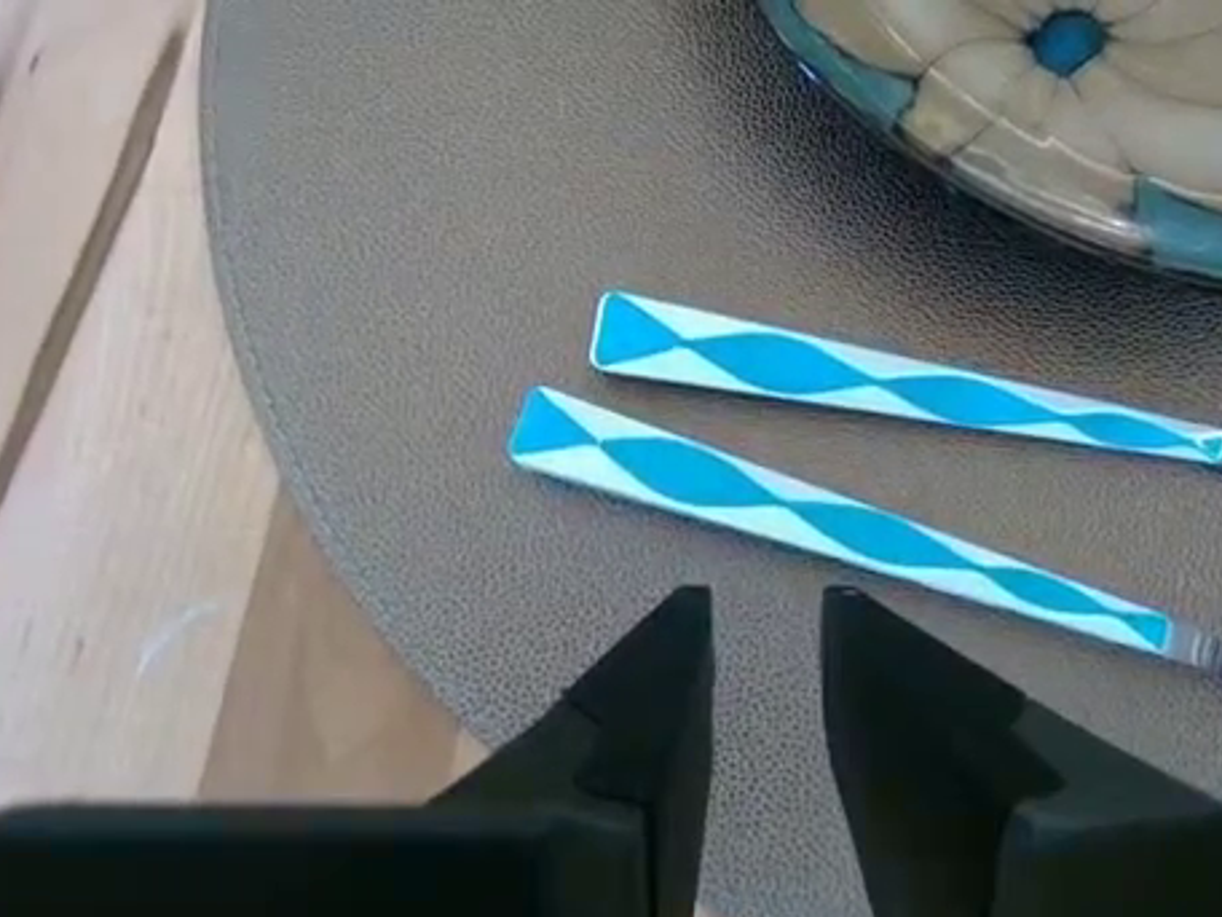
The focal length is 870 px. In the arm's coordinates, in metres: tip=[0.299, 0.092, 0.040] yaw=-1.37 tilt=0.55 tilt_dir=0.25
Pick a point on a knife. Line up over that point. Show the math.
Knife: pixel (912, 395)
Spot straight below the gripper: (756, 635)
Gap right in the picture ≈ 0.029 m
Gap up in the picture ≈ 0.044 m
Picture right, in the arm's axes = (cos(yaw), sin(yaw)) = (cos(-1.37), sin(-1.37)) = (0.199, -0.980)
Picture up, in the arm's axes = (-sin(yaw), cos(yaw)) = (0.980, 0.199)
Move = gap right × picture right + gap up × picture up = 0.029 × (0.199, -0.980) + 0.044 × (0.980, 0.199) = (0.049, -0.020) m
New position = tip + move = (0.299, 0.092) + (0.049, -0.020) = (0.348, 0.072) m
Distance to move = √(0.049² + (-0.020)²) = 0.053 m
Lined up already (within 0.02 m)? 0.053 ≥ 0.02, so no
